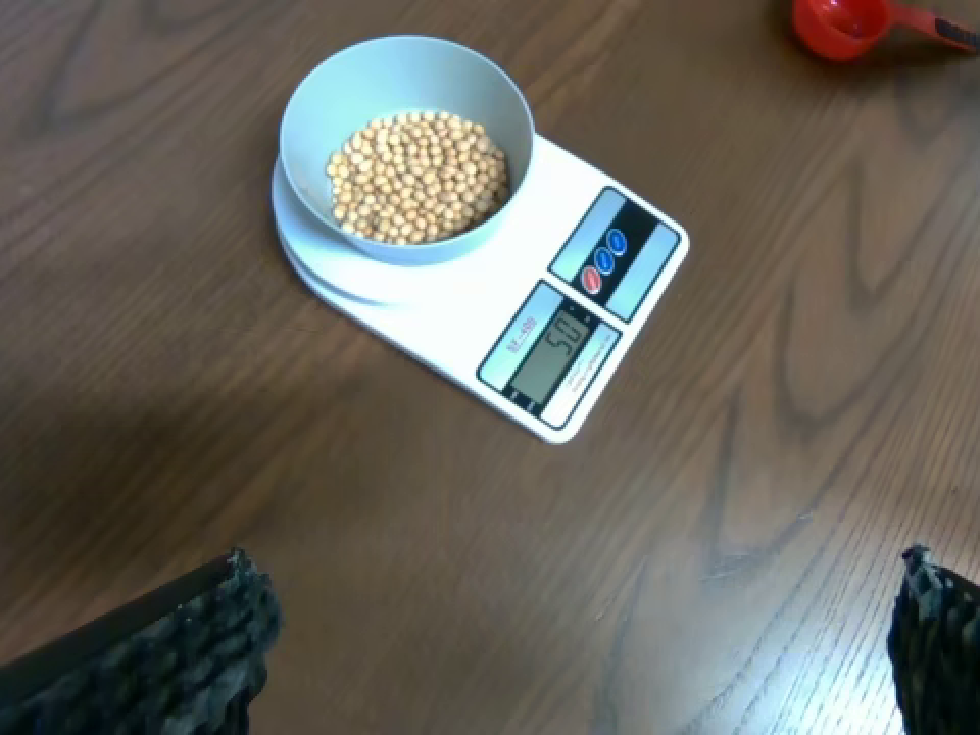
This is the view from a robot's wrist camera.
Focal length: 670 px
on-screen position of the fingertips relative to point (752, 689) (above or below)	above
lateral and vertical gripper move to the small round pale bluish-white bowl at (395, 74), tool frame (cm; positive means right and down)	[-10, -6]
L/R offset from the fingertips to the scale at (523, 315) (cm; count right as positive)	-4
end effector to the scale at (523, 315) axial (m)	0.27
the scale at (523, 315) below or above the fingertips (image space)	above
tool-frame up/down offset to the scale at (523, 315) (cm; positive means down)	6
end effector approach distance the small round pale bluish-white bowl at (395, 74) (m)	0.31
